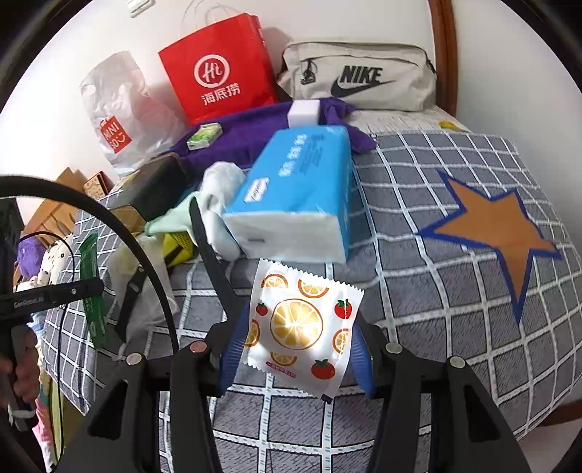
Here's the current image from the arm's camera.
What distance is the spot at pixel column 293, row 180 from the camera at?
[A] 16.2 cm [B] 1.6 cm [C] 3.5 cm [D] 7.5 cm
[A] 16.2 cm
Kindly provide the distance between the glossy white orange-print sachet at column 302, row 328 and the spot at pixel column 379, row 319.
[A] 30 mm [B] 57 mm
[B] 57 mm
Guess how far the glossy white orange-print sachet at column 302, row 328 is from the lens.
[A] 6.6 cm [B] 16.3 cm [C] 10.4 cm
[C] 10.4 cm
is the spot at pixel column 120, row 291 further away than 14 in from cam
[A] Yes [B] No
[B] No
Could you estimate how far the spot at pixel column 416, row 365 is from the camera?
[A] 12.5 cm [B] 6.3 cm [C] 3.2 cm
[B] 6.3 cm
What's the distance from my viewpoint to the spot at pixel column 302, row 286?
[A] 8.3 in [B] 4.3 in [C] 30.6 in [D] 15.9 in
[B] 4.3 in
